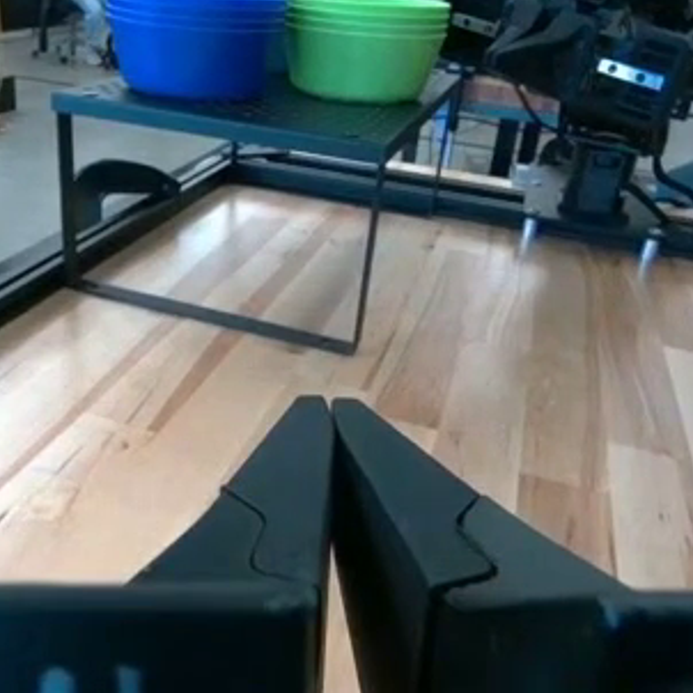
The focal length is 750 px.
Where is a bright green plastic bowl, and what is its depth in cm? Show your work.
Position in the image: (349, 65)
Edges: (290, 62), (430, 71)
Apparent size = sqrt((430 - 290)**2 + (71 - 62)**2) = 140 px
Actual size ~ 9.5 cm
Depth = focal length * actual size / apparent size = 750 * 9.5 / 140 = 50.9 cm
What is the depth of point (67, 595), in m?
0.034
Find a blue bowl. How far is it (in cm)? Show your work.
Position in the image: (182, 63)
Edges: (117, 56), (264, 67)
Apparent size = sqrt((264 - 117)**2 + (67 - 56)**2) = 147 px
Actual size ~ 9.1 cm
Depth = focal length * actual size / apparent size = 750 * 9.1 / 147 = 46.4 cm
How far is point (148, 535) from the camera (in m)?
0.319
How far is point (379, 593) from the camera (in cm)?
7.7
